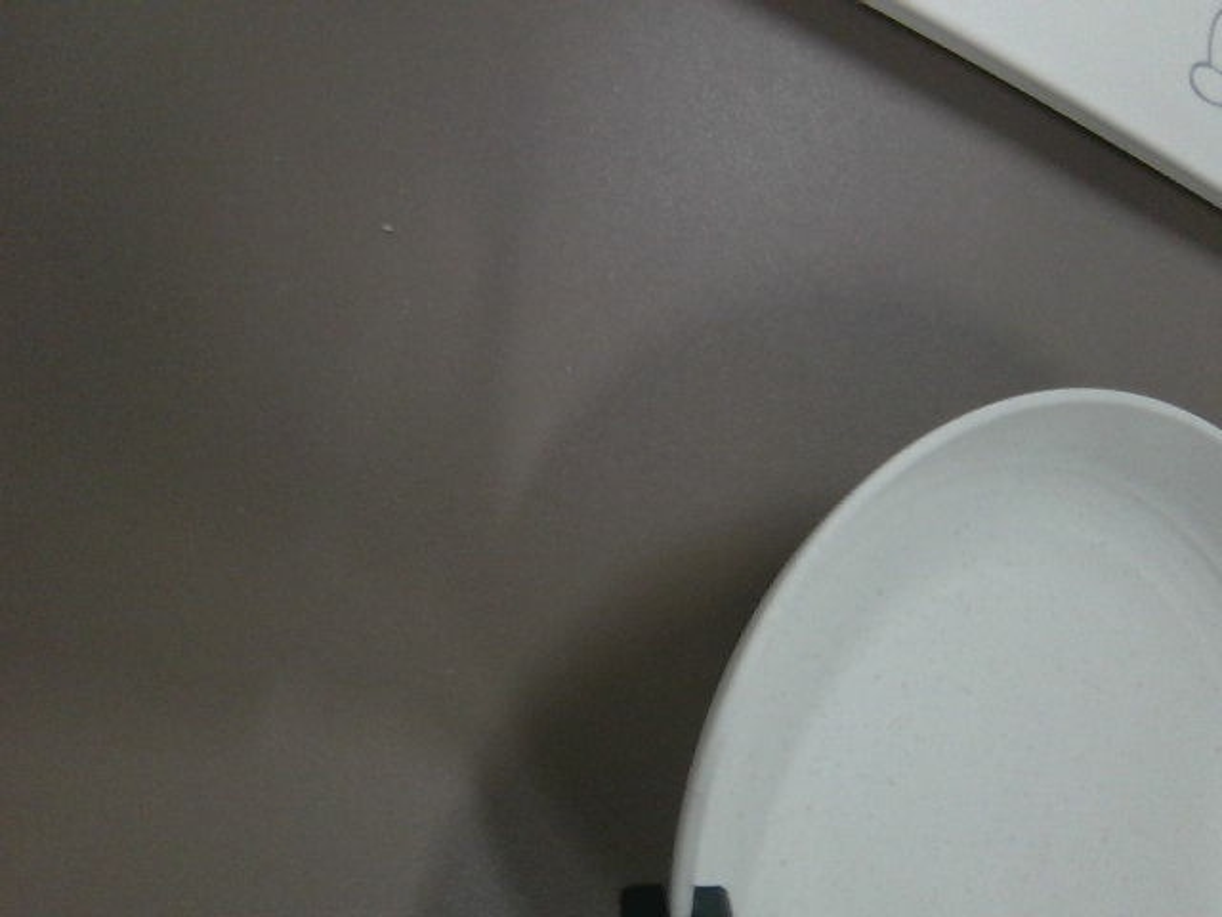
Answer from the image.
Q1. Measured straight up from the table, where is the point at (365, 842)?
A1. 0.000 m

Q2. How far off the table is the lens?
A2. 0.188 m

